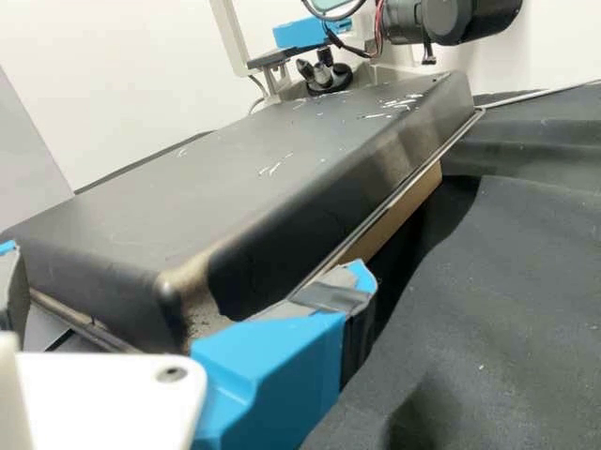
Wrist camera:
the black tray at pixel <282, 179> to the point at <177, 262> straight line ... 9 cm
the black tray at pixel <282, 179> distance to camera ... 25 cm
depth diff the point at <475, 243> - the point at <177, 262> ... 14 cm
the point at <513, 76> depth value ... 65 cm
depth at the point at <398, 117> ... 30 cm
proximity winner the point at <593, 60> vs the point at <457, 116> ... the point at <457, 116>
